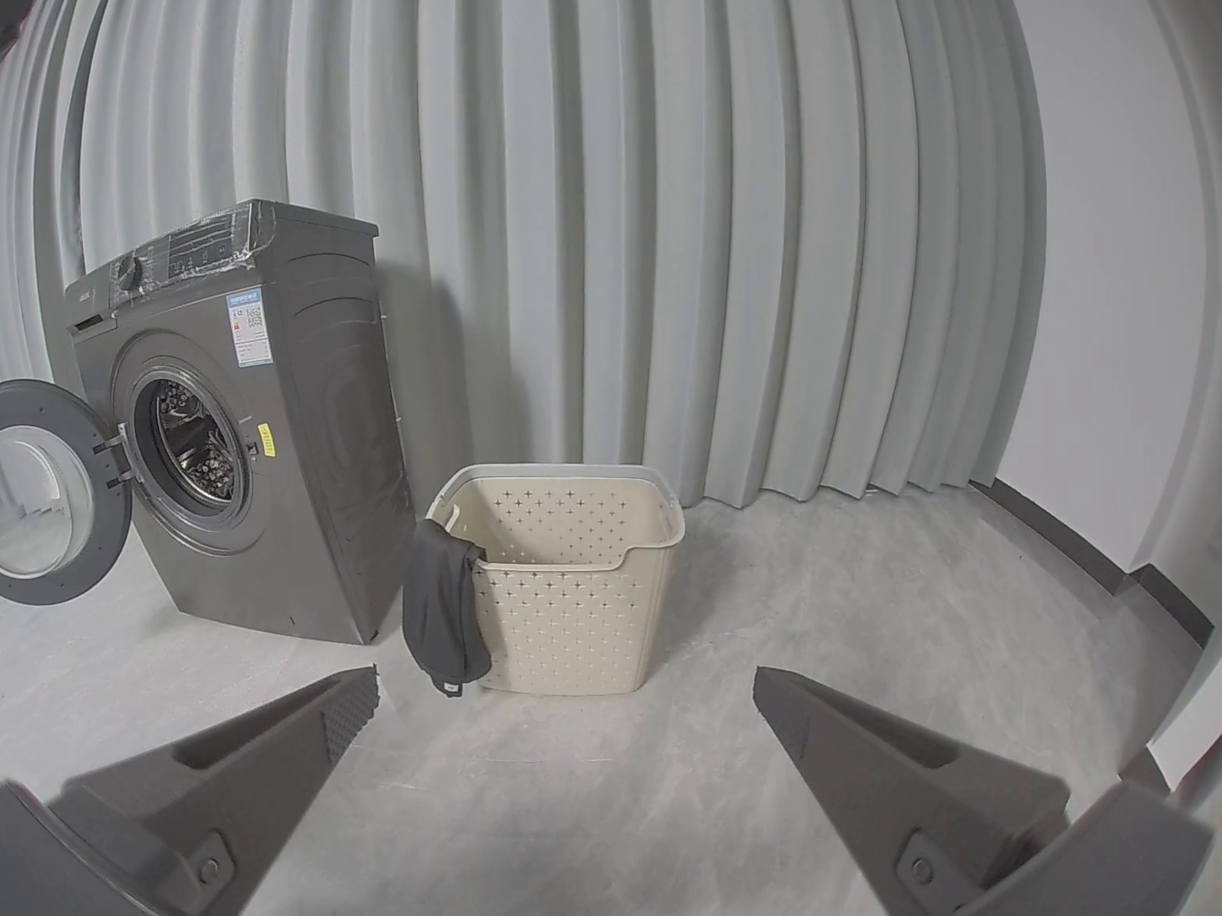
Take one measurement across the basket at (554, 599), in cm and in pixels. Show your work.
Real size: about 41.6 cm
Endpoints: (553, 693), (557, 465)
Size in pixels = sqrt((557 - 553)^2 + (693 - 465)^2) = 228 px
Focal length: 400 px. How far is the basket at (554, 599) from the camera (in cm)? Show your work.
Distance from the camera = focal length * real size / size in pixels = 400 * 41.6 / 228 = 73.0 cm
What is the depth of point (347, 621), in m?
0.727
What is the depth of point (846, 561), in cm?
97.4
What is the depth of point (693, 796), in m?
0.491
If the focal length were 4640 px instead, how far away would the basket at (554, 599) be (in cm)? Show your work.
Distance from the camera = focal length * real size / size in pixels = 4640 * 41.6 / 228 = 846.6 cm
